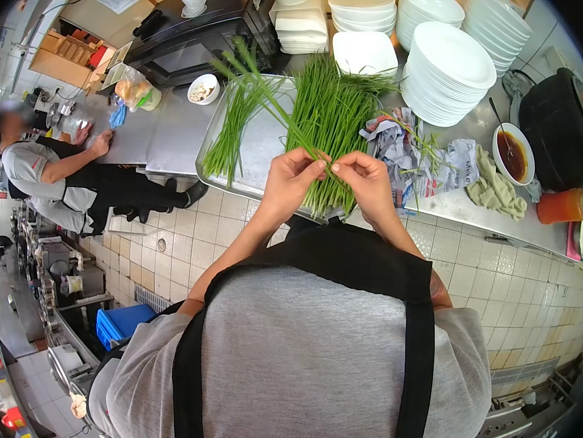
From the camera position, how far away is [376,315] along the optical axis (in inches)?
7.24

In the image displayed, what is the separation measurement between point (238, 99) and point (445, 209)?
624mm

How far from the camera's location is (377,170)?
29.9 cm

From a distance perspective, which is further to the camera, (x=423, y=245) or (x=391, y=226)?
(x=423, y=245)

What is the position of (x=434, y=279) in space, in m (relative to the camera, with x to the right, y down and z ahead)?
(0.241, 0.098, 0.312)

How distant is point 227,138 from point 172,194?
130.0cm

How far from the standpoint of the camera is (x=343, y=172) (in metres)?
0.301

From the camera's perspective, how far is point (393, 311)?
17.9cm

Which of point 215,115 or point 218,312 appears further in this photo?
point 215,115

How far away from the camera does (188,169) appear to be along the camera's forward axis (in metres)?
0.629

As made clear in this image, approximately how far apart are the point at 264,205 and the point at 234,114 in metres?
0.405

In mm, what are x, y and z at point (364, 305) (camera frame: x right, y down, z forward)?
(68, 79, 191)

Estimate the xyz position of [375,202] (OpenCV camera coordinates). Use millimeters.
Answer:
(114, -23, 293)

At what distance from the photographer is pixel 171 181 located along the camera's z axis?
166.8 cm

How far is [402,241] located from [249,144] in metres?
0.447

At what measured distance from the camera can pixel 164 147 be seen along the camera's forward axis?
66.1 cm

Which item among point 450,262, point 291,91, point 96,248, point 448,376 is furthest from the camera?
point 96,248

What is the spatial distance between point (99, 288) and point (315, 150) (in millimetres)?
2941

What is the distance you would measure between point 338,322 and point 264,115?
1.791 ft

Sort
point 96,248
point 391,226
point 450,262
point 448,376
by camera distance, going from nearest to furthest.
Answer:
point 448,376 → point 391,226 → point 450,262 → point 96,248

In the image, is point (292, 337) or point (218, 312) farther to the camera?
point (218, 312)

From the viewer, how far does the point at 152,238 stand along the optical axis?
69.10 inches

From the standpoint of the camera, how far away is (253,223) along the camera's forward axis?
309mm
